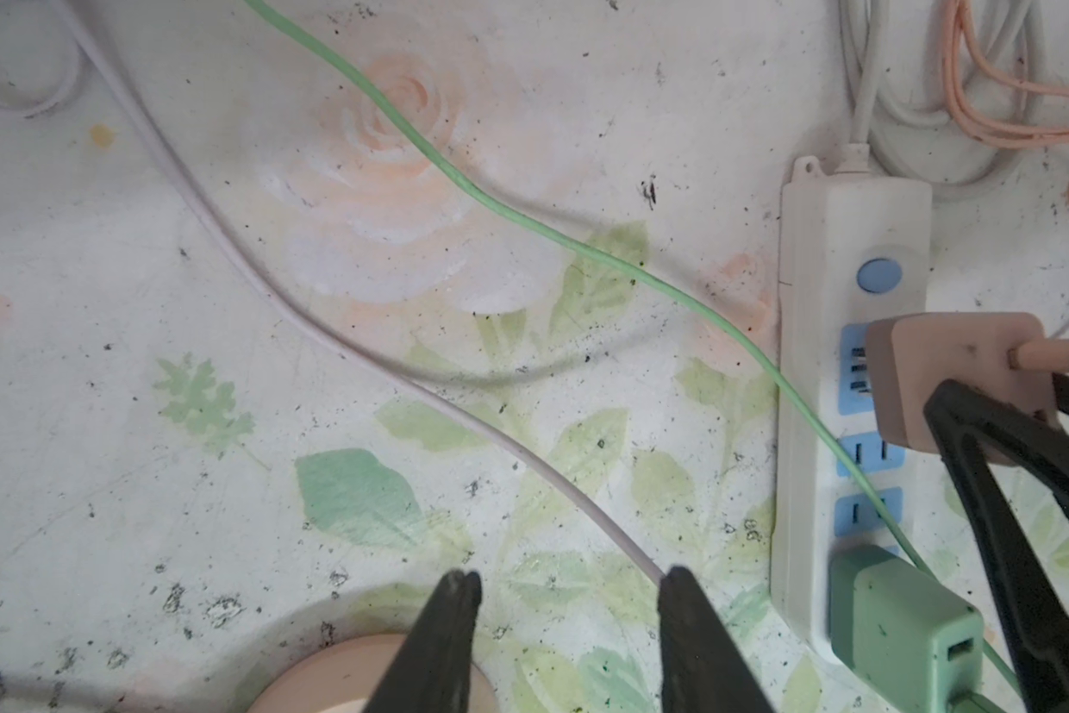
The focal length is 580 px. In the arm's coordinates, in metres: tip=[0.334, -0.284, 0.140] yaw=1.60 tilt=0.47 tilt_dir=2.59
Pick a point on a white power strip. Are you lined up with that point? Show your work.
White power strip: pixel (854, 228)
Where the gripper would land: (473, 395)
Gap right in the picture ≈ 0.140 m
Gap up in the picture ≈ 0.057 m
Picture right, in the arm's axes = (cos(yaw), sin(yaw)) = (cos(1.60), sin(1.60)) = (-0.029, 1.000)
Picture up, in the arm's axes = (-sin(yaw), cos(yaw)) = (-1.000, -0.029)
Move = gap right × picture right + gap up × picture up = 0.140 × (-0.029, 1.000) + 0.057 × (-1.000, -0.029) = (-0.061, 0.138) m
Goal = tip + move = (0.334, -0.284) + (-0.061, 0.138) = (0.273, -0.146) m
Length of the move = √((-0.061)² + 0.138²) = 0.151 m
Lined up (within 0.02 m)? 0.151 ≥ 0.02, so no
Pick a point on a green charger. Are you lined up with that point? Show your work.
Green charger: pixel (902, 637)
Where the gripper would land: (473, 395)
Gap right in the picture ≈ 0.137 m
Gap up in the picture ≈ -0.074 m
Picture right, in the arm's axes = (cos(yaw), sin(yaw)) = (cos(1.60), sin(1.60)) = (-0.029, 1.000)
Picture up, in the arm's axes = (-sin(yaw), cos(yaw)) = (-1.000, -0.029)
Move = gap right × picture right + gap up × picture up = 0.137 × (-0.029, 1.000) + (-0.074) × (-1.000, -0.029) = (0.070, 0.139) m
Goal = tip + move = (0.334, -0.284) + (0.070, 0.139) = (0.404, -0.145) m
Length of the move = √(0.070² + 0.139²) = 0.156 m
Lined up (within 0.02 m)? 0.156 ≥ 0.02, so no
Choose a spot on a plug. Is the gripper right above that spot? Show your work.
Plug: pixel (953, 370)
Where the gripper would land: (473, 395)
Gap right in the picture ≈ 0.141 m
Gap up in the picture ≈ 0.015 m
Picture right, in the arm's axes = (cos(yaw), sin(yaw)) = (cos(1.60), sin(1.60)) = (-0.029, 1.000)
Picture up, in the arm's axes = (-sin(yaw), cos(yaw)) = (-1.000, -0.029)
Move = gap right × picture right + gap up × picture up = 0.141 × (-0.029, 1.000) + 0.015 × (-1.000, -0.029) = (-0.019, 0.141) m
Goal = tip + move = (0.334, -0.284) + (-0.019, 0.141) = (0.315, -0.143) m
Length of the move = √((-0.019)² + 0.141²) = 0.142 m
Lined up (within 0.02 m)? 0.142 ≥ 0.02, so no
